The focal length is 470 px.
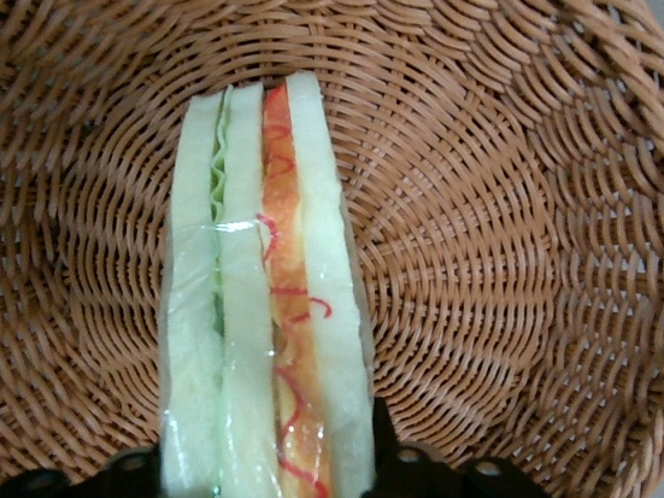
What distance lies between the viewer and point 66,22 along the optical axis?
0.526ft

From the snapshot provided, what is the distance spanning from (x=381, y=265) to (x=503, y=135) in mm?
71

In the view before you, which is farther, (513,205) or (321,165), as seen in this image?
(513,205)

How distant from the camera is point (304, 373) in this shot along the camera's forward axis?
12.6cm

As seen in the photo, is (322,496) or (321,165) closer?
(322,496)

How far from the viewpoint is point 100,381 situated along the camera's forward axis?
8.86 inches

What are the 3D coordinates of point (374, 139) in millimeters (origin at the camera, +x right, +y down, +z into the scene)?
(17, -43, 184)

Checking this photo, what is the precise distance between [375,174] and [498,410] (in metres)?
0.12

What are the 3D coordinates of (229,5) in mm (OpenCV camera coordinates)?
(-38, -90, 172)

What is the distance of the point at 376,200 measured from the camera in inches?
7.48

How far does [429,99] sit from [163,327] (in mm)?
125

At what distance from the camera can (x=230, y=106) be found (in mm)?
162

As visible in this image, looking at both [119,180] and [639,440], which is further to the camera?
[119,180]

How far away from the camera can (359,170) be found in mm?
188

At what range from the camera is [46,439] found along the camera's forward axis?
0.673 feet

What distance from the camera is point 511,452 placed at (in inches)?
8.03

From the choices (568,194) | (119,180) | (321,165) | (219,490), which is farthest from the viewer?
(119,180)

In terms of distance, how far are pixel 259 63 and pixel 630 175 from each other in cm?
14.2

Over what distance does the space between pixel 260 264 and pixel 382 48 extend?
0.323 feet

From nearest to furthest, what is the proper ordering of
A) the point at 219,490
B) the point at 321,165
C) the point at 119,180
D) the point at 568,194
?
1. the point at 219,490
2. the point at 321,165
3. the point at 568,194
4. the point at 119,180

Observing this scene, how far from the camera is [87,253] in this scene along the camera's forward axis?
0.21 m

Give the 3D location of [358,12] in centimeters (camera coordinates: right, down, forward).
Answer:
(1.0, -8.7, 17.0)
